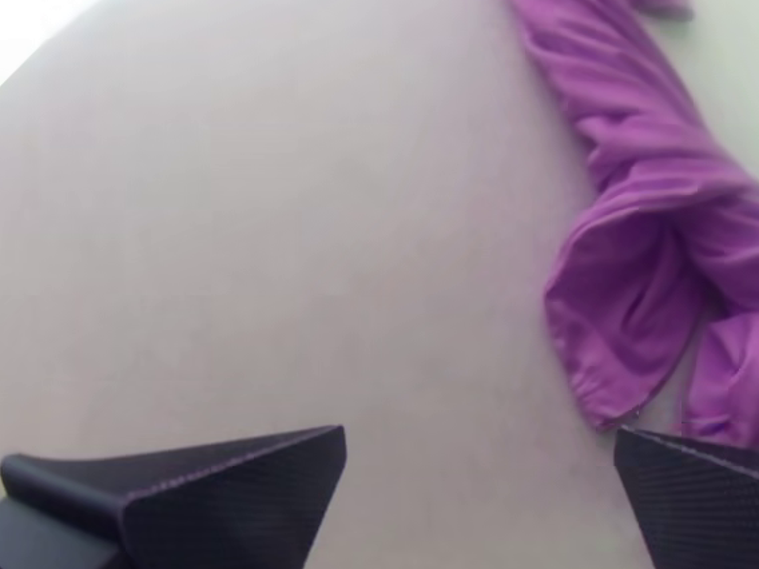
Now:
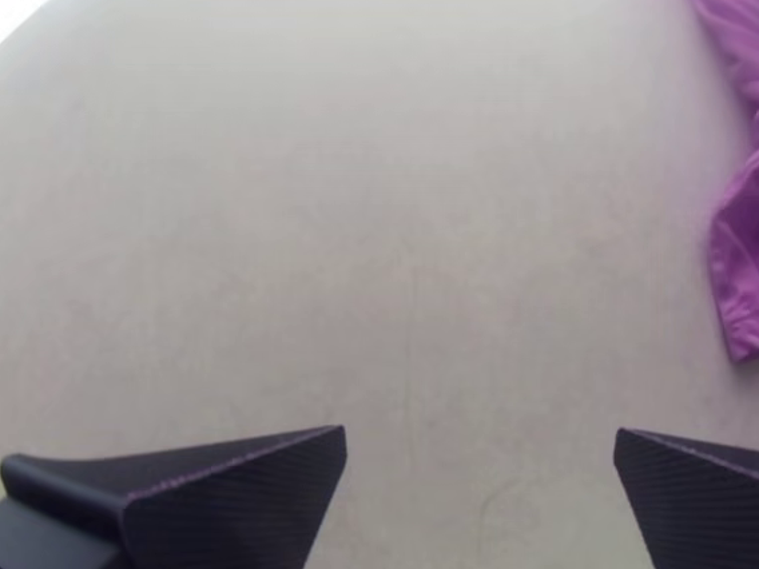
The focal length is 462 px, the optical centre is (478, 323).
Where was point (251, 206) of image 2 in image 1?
[134, 385]
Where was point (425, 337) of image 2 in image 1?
hidden
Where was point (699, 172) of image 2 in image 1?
[532, 241]
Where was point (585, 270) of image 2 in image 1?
[423, 382]
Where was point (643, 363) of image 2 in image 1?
[497, 454]
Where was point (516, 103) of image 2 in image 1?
[331, 226]
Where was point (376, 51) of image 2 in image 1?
[198, 203]
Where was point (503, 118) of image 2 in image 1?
[320, 247]
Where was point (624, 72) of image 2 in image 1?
[440, 151]
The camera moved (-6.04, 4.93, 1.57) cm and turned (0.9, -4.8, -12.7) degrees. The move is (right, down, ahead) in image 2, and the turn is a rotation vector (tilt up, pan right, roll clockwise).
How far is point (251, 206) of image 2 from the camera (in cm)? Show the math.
Same point in image 1: (134, 385)
Lens distortion: too large to triangulate
Depth by eye ≈ 18.2 cm
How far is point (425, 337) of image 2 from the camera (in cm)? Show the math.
Same point in image 1: hidden, so can't triangulate
Depth by eye ≈ 18.4 cm
